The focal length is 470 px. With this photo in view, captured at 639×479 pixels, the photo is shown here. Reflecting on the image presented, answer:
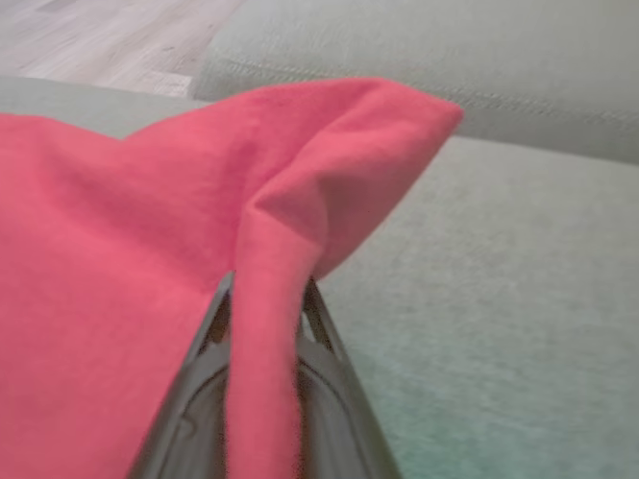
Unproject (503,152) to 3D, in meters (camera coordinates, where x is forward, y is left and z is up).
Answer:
(0.291, -0.106, 0.051)

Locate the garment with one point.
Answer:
[30, 266]

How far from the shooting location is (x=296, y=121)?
0.117 meters

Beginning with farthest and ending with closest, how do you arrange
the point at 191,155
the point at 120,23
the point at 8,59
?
the point at 120,23 > the point at 8,59 > the point at 191,155

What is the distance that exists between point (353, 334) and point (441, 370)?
0.097 ft

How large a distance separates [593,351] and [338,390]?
0.429 ft

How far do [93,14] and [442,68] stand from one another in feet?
4.715

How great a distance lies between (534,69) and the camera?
428mm

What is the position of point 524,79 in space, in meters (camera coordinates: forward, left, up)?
(0.423, -0.171, 0.136)

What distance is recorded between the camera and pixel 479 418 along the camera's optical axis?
0.145m

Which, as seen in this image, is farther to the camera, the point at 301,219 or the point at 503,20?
the point at 503,20

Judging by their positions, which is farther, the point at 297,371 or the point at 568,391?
the point at 568,391

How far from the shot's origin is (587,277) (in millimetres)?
197

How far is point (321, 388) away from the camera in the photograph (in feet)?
0.237

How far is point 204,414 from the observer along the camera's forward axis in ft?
0.224

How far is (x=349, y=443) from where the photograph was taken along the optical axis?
6.4 cm

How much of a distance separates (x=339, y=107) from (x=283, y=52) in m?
0.367

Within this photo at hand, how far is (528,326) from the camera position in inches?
6.80
